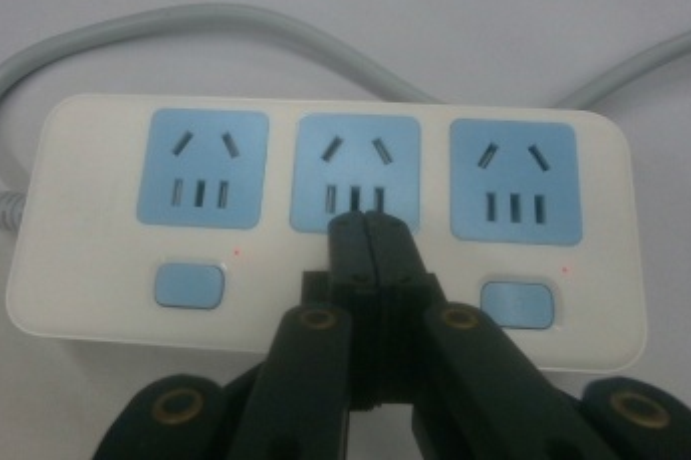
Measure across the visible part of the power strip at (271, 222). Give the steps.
Actual span ≈ 16.4 cm
Endpoints: (26, 208), (637, 245)
Apparent span = √((637 − 26)² + (245 − 208)²) = 612 px
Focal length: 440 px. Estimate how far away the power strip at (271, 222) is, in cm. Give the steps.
Depth = focal length × actual span ÷ apparent span = 440 × 16.4 ÷ 612 = 11.8 cm
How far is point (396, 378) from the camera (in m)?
0.080
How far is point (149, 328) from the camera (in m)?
0.112
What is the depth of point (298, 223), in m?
0.116
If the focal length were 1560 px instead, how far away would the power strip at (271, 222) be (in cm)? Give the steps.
Depth = focal length × actual span ÷ apparent span = 1560 × 16.4 ÷ 612 = 41.8 cm
